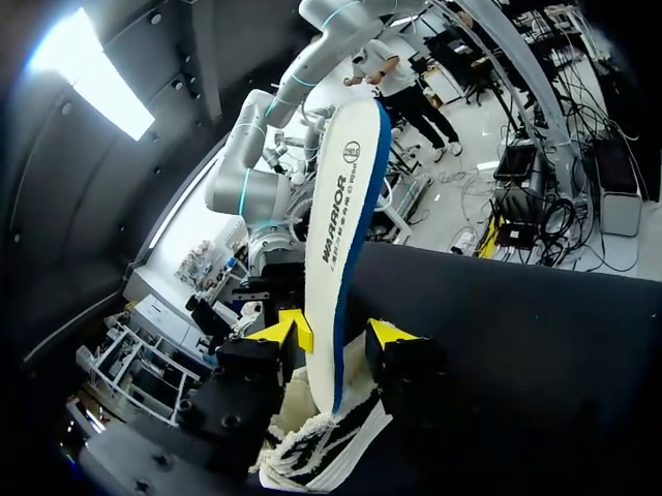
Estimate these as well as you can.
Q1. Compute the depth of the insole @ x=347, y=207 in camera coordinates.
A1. 0.092 m

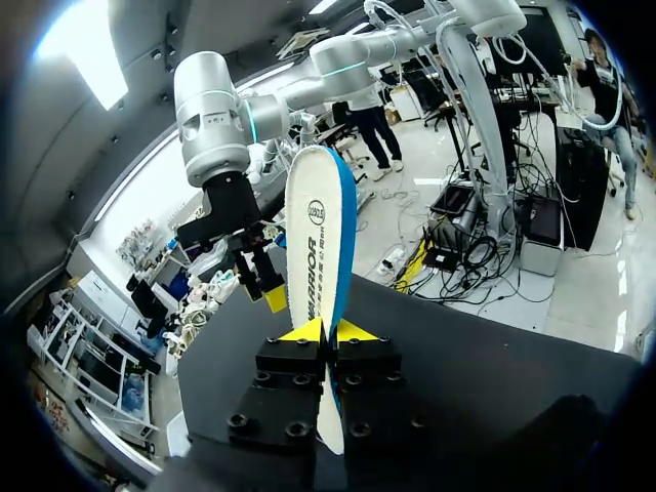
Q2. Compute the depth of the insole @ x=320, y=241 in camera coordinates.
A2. 0.108 m

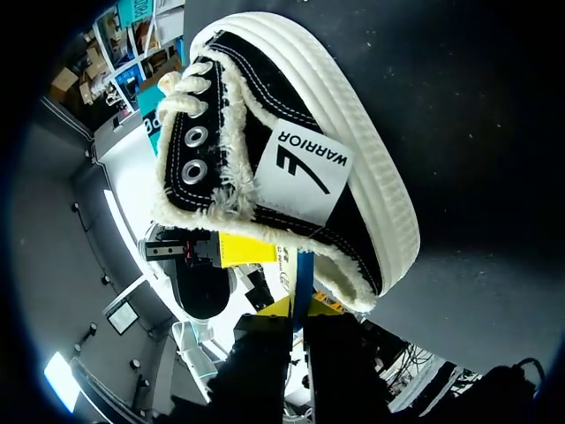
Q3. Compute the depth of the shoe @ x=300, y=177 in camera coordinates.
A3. 0.071 m

